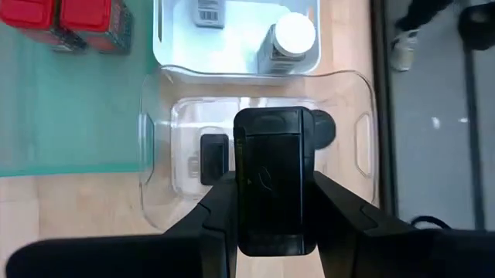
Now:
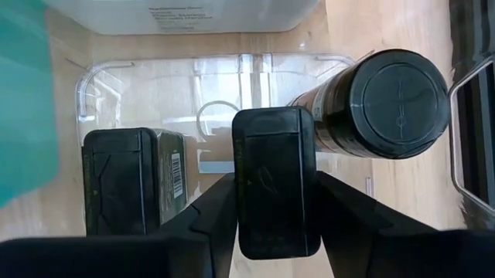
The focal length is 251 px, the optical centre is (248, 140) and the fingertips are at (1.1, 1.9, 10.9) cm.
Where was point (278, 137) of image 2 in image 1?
[279, 137]
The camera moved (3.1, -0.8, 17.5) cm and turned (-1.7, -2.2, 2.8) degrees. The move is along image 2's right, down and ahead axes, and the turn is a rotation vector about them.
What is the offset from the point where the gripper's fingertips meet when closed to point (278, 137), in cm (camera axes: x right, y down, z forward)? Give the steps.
In image 1: (279, 137)
Lens distortion: small, but the parallax is too slight for a reliable depth
Depth ≈ 9.5 cm
Right of the camera = (x - centre x) × depth / focal length = (278 - 248) × 9.5 / 251 = 1.1 cm
Down from the camera = (y - centre y) × depth / focal length = (137 - 140) × 9.5 / 251 = -0.1 cm
Offset = (right, down, depth) - fingertips = (1.1, -0.1, 9.5) - (1.1, 1.9, 10.9) = (0.0, -2.0, -1.4) cm
Between the fingers? no
